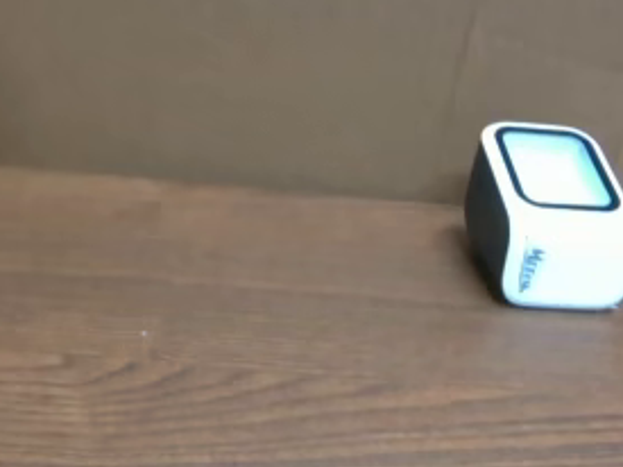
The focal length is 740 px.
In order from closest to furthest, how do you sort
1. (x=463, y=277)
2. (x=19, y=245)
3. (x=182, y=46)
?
1. (x=19, y=245)
2. (x=463, y=277)
3. (x=182, y=46)

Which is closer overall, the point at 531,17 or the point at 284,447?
the point at 284,447

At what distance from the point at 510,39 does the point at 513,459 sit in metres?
0.355

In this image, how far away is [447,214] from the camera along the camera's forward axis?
0.618 m

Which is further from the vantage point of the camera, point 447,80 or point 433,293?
point 447,80

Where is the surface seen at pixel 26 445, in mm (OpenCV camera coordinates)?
(-131, 97, 319)

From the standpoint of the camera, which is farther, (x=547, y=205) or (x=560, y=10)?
(x=560, y=10)

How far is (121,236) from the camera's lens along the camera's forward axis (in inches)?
20.09

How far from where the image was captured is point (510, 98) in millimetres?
618

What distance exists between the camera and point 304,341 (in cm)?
42.7

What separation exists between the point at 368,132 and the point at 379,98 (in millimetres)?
29

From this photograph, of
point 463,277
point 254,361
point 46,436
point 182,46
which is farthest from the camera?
point 182,46

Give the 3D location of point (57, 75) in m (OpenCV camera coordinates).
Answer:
(-0.208, -0.129, 0.592)

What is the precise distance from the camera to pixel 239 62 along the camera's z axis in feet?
1.949

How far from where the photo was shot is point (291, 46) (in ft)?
1.938

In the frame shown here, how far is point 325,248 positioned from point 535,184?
0.483ft

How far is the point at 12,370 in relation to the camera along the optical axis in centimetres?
36.4

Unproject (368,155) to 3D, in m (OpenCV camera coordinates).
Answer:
(0.045, -0.065, 0.634)

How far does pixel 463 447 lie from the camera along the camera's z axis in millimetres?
362

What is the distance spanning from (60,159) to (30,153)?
26 mm

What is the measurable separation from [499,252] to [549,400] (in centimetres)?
12.3

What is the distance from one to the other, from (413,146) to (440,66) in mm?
67

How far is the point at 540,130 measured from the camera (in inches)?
21.52
